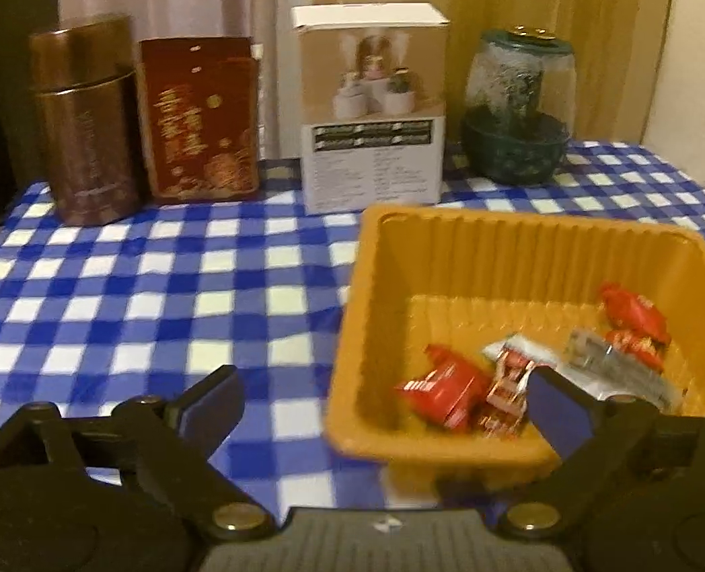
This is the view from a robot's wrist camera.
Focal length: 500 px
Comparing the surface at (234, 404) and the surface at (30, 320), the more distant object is the surface at (30, 320).
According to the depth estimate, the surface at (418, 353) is thirty-four centimetres from the camera.
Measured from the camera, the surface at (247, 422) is twenty-nine centimetres away.
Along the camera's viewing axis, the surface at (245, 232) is forty-five centimetres out.
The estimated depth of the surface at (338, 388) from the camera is twenty-three centimetres.
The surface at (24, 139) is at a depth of fifty-eight centimetres.
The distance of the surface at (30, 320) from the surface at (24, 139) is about forty centimetres.
